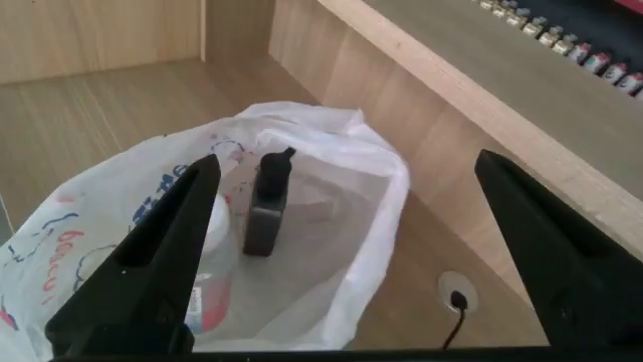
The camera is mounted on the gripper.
- how wide is the dark bottle, more than 18 millimetres? Reply YES or NO.
- YES
- In this picture, how far from the camera is the bag? (in millimeters) No need to be exact. Spell it out.
- three hundred thirty-four millimetres
